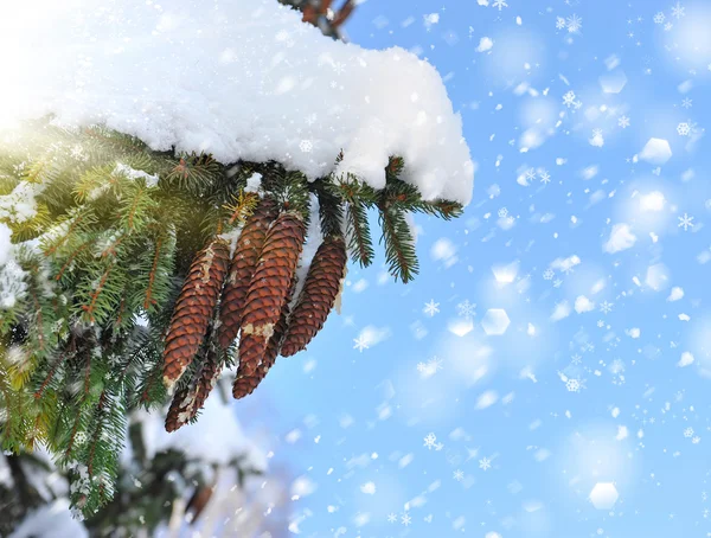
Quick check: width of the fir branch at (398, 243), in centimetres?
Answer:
2.3cm.
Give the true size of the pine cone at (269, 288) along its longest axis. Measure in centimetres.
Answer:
11.8cm.
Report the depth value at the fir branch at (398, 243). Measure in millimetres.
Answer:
697mm.
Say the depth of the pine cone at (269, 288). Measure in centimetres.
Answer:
59.7cm.
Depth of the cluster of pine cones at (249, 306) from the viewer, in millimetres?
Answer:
595mm.
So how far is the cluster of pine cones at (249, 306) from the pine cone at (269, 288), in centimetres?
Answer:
1.9cm.
